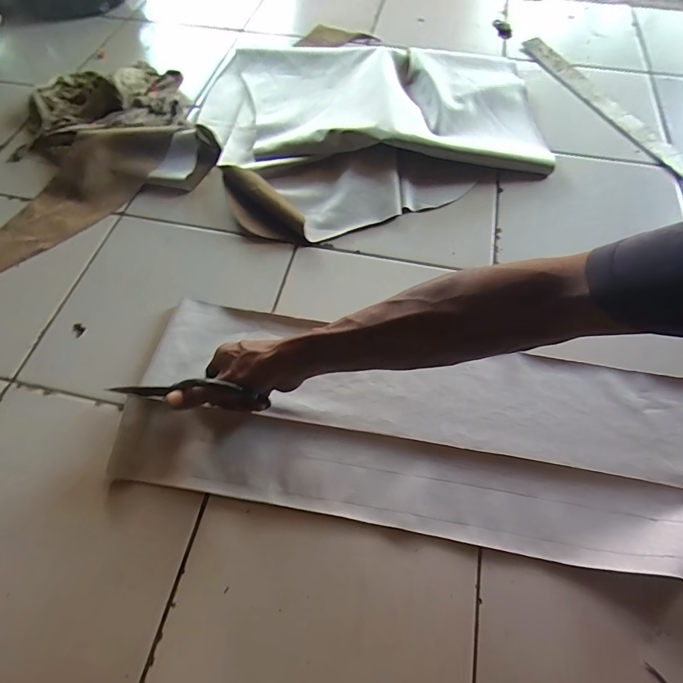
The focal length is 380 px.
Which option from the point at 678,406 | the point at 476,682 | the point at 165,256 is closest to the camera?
the point at 476,682

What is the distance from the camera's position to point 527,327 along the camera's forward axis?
0.305m

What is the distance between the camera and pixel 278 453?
0.444 m

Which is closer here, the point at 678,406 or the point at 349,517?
the point at 349,517

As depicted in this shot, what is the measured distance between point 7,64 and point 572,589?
4.535 feet

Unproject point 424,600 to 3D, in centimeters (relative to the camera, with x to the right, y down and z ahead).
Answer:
(8.3, 26.0, 37.9)

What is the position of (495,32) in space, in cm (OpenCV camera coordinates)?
(33.7, -67.6, 82.6)

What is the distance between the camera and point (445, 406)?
0.465m

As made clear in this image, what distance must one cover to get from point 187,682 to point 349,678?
151 mm

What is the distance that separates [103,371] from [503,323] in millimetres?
484

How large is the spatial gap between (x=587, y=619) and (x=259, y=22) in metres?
1.457

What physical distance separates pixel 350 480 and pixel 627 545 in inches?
11.38

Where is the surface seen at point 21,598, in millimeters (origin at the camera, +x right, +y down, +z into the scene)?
(-326, 262, 384)

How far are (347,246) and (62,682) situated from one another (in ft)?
1.915

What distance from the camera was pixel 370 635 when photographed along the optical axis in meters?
0.370

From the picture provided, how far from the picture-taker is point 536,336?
1.023ft

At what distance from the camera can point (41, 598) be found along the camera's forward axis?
38.5 cm

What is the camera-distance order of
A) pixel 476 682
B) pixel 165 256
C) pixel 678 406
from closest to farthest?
pixel 476 682 < pixel 678 406 < pixel 165 256

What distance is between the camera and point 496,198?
2.034 ft

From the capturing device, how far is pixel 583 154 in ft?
2.122

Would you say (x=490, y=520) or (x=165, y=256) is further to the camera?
(x=165, y=256)

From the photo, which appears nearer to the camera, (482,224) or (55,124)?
(482,224)

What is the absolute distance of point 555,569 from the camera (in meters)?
0.383
